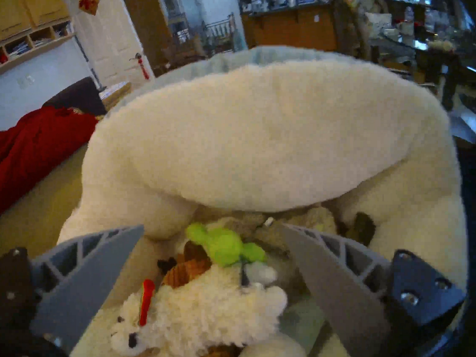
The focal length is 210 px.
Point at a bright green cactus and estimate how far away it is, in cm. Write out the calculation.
Location: (225, 248)
Edges: (215, 263), (233, 231)
Apparent size = √((233 − 215)² + (263 − 231)²) = 37 px
True size ≈ 3.5 cm
Distance from the camera = focal length × true size ÷ apparent size = 210 × 3.5 ÷ 37 = 19.9 cm
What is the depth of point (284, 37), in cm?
326.9
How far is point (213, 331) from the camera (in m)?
0.147
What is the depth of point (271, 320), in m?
0.150
